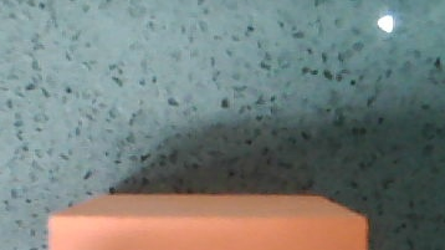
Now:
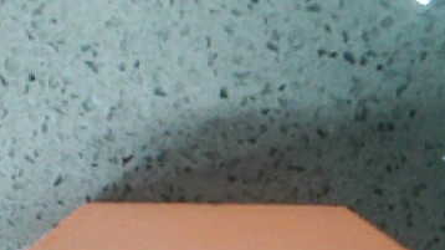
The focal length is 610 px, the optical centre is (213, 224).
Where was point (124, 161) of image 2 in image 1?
[143, 158]
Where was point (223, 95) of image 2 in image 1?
[224, 104]
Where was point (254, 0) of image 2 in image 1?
[250, 29]
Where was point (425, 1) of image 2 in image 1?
[389, 29]
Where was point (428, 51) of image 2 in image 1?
[392, 69]
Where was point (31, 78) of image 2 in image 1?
[68, 91]
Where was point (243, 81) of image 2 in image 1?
[240, 93]
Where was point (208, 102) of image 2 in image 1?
[212, 110]
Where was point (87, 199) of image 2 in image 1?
[111, 190]
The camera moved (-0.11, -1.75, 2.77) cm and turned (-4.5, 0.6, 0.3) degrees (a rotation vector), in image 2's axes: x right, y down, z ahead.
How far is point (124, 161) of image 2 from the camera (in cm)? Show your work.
Same point in image 1: (143, 158)
Lens distortion: small
Corrected for the turn = (143, 158) rotated by (4.5, -0.6, -0.3) degrees = (135, 109)
Shift in y = 109 - 161 = -52 px
Pixels from centre = 109 - 224 = -115 px
Depth = (focal length * move down - pixels from centre * move ahead) / shift = (610 * (-1.75) - (-115) * 2.77) / (-52) = (-1067.5 - (-318.55)) / (-52) = -748.95 / (-52) = 14.4 cm
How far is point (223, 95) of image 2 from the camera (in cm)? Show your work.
Same point in image 1: (224, 104)
Lens distortion: small
Corrected for the turn = (224, 104) rotated by (4.5, -0.6, -0.3) degrees = (217, 53)
Shift in y = 53 - 95 = -42 px
Pixels from centre = 53 - 224 = -171 px
Depth = (focal length * move down - pixels from centre * move ahead) / shift = (610 * (-1.75) - (-171) * 2.77) / (-42) = (-1067.5 - (-473.67)) / (-42) = -593.83 / (-42) = 14.1 cm
